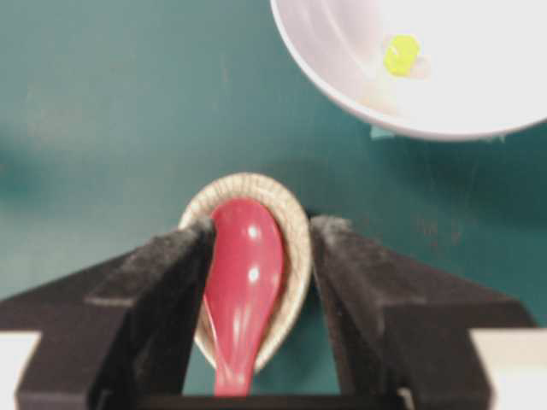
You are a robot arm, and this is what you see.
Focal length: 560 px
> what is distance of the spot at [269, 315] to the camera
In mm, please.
237 millimetres
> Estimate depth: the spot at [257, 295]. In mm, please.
240 millimetres
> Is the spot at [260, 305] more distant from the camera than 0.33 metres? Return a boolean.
False
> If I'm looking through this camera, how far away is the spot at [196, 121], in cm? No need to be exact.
29 centimetres
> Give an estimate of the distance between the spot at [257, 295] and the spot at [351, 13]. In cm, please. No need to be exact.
15 centimetres
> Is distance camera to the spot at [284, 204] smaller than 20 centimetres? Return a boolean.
False
